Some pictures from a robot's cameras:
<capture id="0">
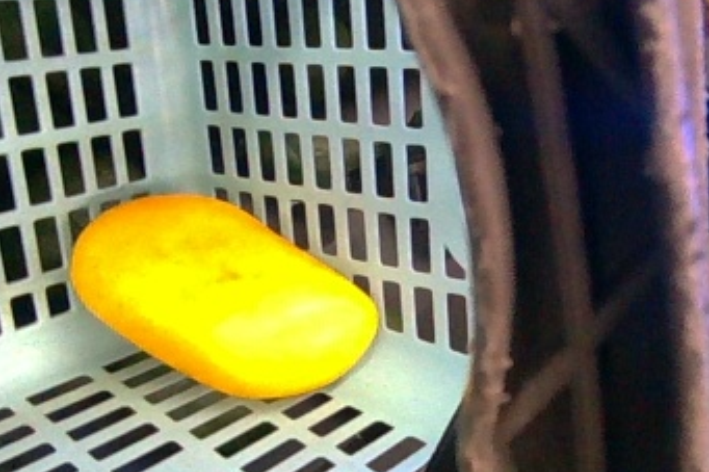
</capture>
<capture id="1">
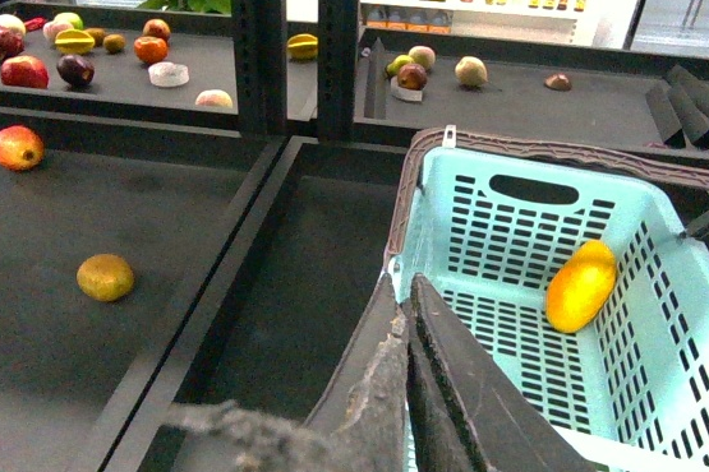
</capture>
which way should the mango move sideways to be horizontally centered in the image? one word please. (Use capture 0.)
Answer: right
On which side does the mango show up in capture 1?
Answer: right
